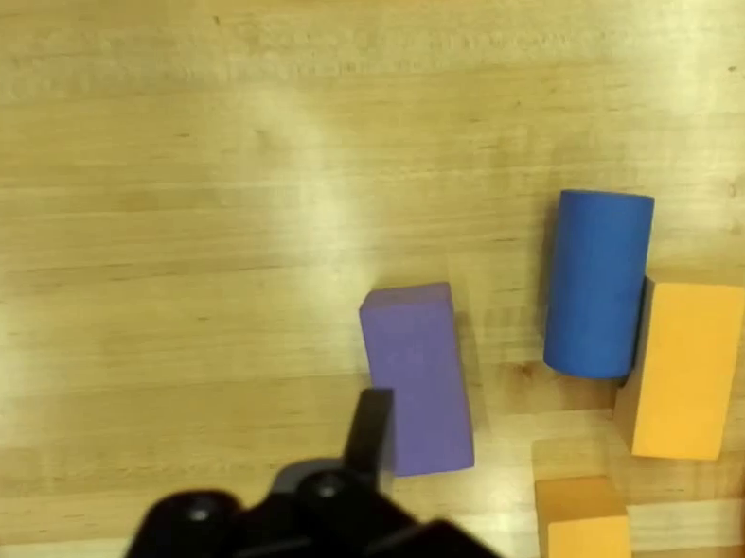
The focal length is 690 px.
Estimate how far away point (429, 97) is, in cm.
29.4
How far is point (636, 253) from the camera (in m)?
0.278
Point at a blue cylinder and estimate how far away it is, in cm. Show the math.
Location: (604, 220)
Edge pixels: (585, 376), (607, 192)
Size in the image = √((607 − 585)² + (376 − 192)²) = 185 px
True size ≈ 7.5 cm
Depth = focal length × true size ÷ size in the image = 690 × 7.5 ÷ 185 = 28.0 cm
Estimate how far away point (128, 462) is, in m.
0.338
